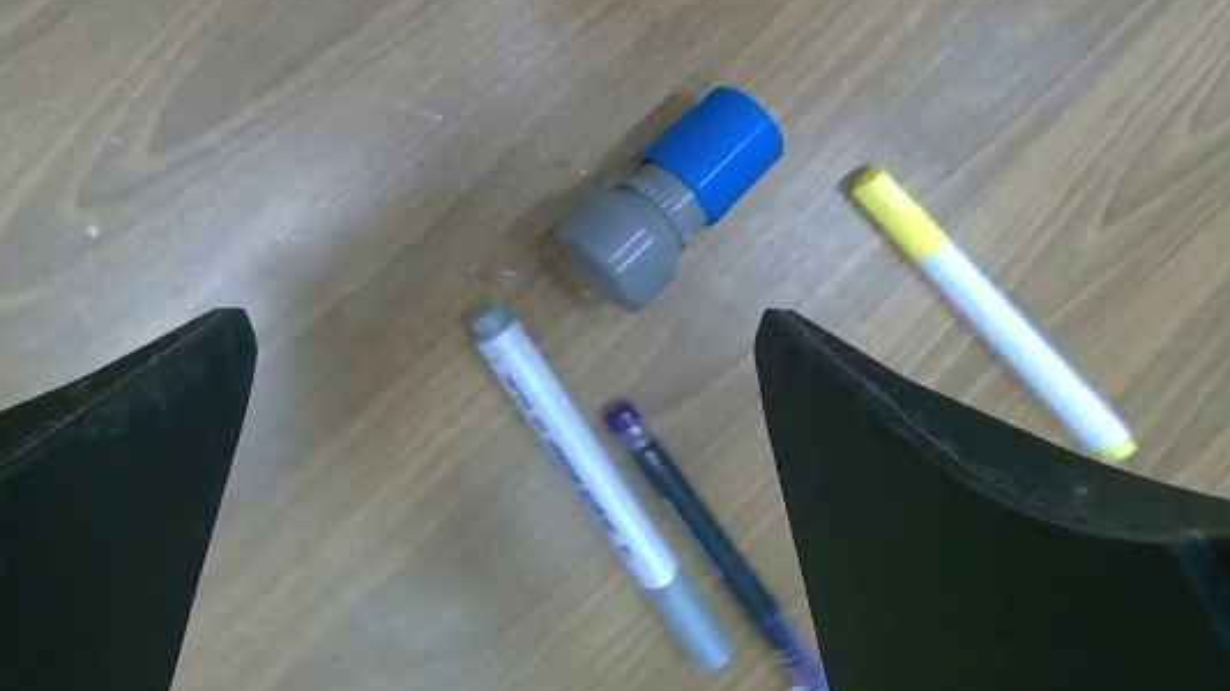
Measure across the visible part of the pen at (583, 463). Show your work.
Real size ≈ 12.2 cm
Opposite edges: (484, 314), (719, 666)
Size in the image = √((719 - 484)² + (666 - 314)²) = 423 px
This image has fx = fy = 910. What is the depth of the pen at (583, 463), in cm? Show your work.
Depth = focal length × real size / size in the image = 910 × 12.2 / 423 = 26.2 cm
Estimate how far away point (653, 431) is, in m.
0.266
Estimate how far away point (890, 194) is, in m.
0.270
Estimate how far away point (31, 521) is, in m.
0.087
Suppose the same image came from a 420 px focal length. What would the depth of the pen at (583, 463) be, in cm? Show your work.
Depth = focal length × real size / size in the image = 420 × 12.2 / 423 = 12.1 cm
